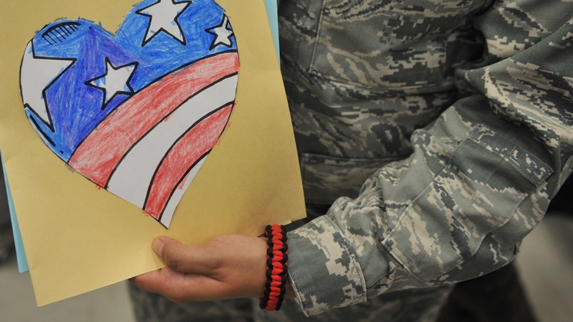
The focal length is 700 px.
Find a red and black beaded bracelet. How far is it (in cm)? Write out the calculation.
Location: (274, 268)
Edge pixels: (272, 310), (278, 225)
Size in pixels = sqrt((278 - 272)**2 + (310 - 225)**2) = 85 px
True size ~ 6.8 cm
Distance from the camera = focal length * true size / size in pixels = 700 * 6.8 / 85 = 56.0 cm
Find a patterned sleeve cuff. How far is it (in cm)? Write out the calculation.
Location: (324, 268)
Edge pixels: (308, 224), (338, 307)
Size in pixels = sqrt((338 - 308)**2 + (307 - 224)**2) = 88 px
True size ~ 7.1 cm
Distance from the camera = focal length * true size / size in pixels = 700 * 7.1 / 88 = 56.5 cm
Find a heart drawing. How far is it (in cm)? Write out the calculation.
Location: (135, 94)
Edge pixels: (43, 141), (234, 46)
Size in pixels = sqrt((234 - 43)**2 + (141 - 46)**2) = 213 px
True size ~ 17.1 cm
Distance from the camera = focal length * true size / size in pixels = 700 * 17.1 / 213 = 56.2 cm
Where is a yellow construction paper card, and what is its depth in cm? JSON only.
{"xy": [127, 72], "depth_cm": 55.5}
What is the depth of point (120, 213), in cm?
56.6
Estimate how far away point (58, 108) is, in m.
0.546
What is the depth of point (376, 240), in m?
0.560
